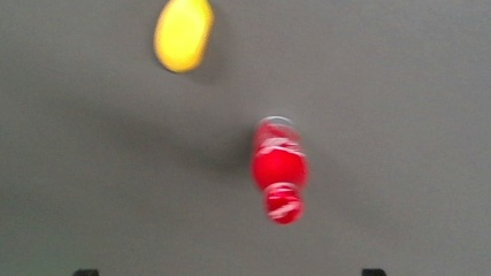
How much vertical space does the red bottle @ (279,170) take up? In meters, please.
Approx. 0.187 m.

